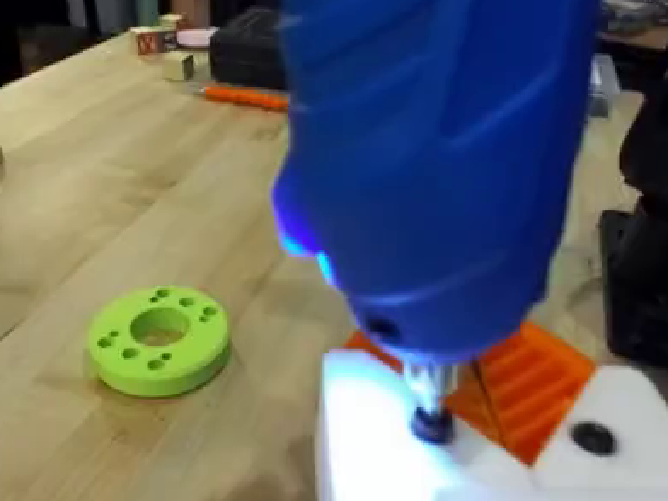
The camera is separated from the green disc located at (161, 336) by 16 inches.
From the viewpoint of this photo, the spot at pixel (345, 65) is 5 inches away.
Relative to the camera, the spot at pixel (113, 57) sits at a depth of 34 inches.
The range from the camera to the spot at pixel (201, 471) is 13 inches.
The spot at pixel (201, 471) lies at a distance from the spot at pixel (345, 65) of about 11 inches.
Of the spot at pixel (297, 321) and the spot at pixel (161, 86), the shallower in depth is the spot at pixel (297, 321).
